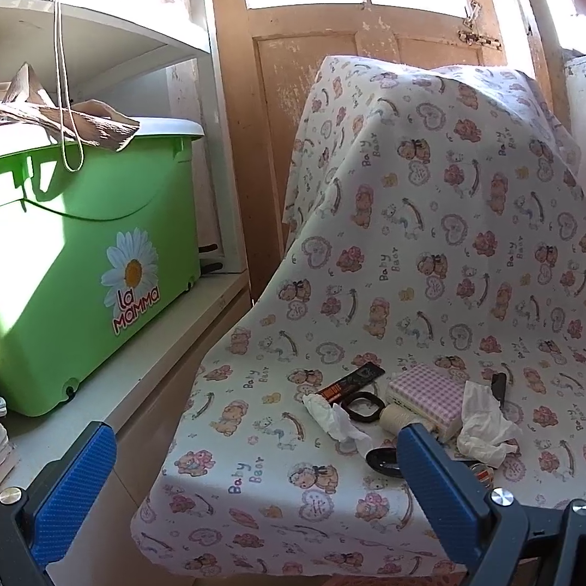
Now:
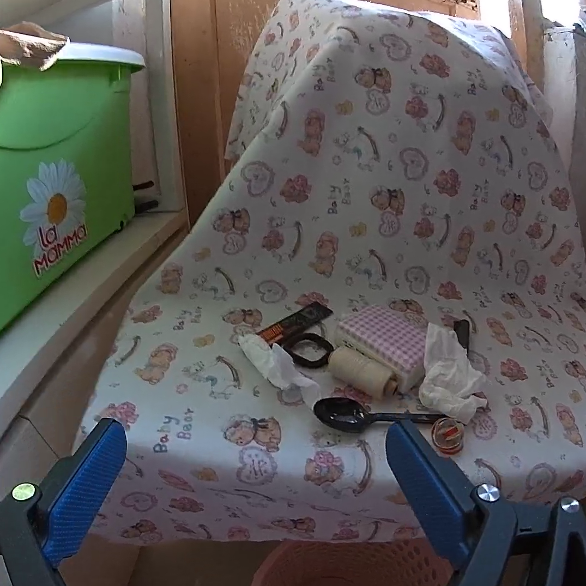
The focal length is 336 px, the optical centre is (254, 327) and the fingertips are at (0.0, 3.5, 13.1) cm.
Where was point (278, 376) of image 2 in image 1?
[337, 431]
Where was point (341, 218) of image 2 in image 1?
[391, 284]
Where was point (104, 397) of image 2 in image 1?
[183, 446]
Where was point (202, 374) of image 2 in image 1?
[270, 427]
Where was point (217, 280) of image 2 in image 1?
[282, 343]
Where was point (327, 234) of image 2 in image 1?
[379, 299]
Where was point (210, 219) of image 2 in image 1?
[276, 289]
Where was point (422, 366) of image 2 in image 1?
[460, 419]
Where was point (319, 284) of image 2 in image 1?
[372, 345]
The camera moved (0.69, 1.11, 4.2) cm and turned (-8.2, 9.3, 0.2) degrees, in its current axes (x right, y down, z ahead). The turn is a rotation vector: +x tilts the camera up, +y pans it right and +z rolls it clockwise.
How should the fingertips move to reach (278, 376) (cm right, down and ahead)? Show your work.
In image 1: (337, 431)
Lens distortion: small
Without the rotation = (337, 431) rotated by (8.2, -9.3, -0.2) degrees = (279, 378)
Parallax in y = 378 - 376 = 2 px, too small to triangulate
Depth ≈ 22.8 cm
Right of the camera = (x - centre x) * depth / focal length = (278 - 254) * 22.8 / 336 = 1.6 cm
Down from the camera = (y - centre y) * depth / focal length = (376 - 327) * 22.8 / 336 = 3.3 cm
From the fingertips = (right, down, depth) - fingertips = (1.6, 3.3, 22.8) - (0.0, 3.5, 13.1) = (1.6, -0.2, 9.7) cm
If I closed now, would that point be between the fingertips? no
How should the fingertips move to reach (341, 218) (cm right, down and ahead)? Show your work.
In image 1: (391, 284)
Lens distortion: too large to triangulate
Depth ≈ 32.9 cm
Right of the camera ≈ 9.1 cm
Down from the camera ≈ -11.3 cm
From the fingertips = (right, down, depth) - fingertips = (9.1, -11.3, 32.9) - (0.0, 3.5, 13.1) = (9.1, -14.8, 19.8) cm
If I closed now, would that point be between the fingertips? no
